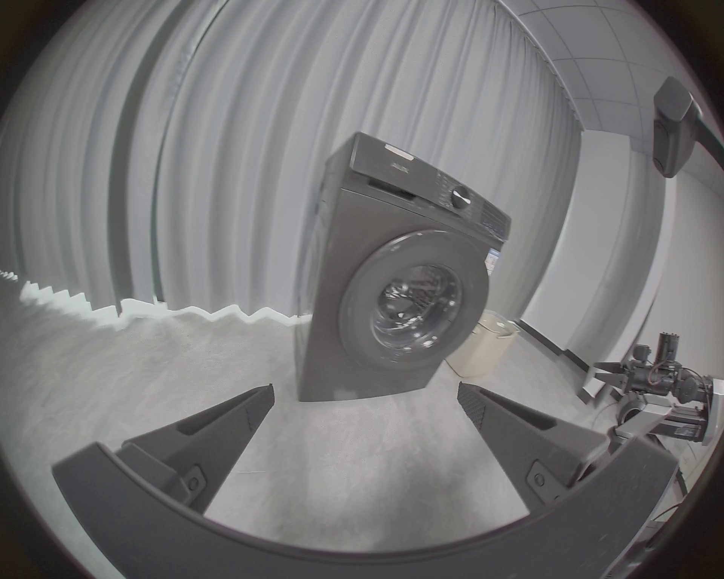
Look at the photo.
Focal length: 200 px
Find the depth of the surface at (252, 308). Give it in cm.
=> 97.3
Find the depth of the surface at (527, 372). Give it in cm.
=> 122.2
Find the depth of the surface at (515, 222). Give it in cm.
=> 132.2
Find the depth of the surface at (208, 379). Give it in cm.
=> 58.7
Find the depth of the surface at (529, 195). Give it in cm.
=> 122.3
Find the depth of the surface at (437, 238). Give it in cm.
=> 44.5
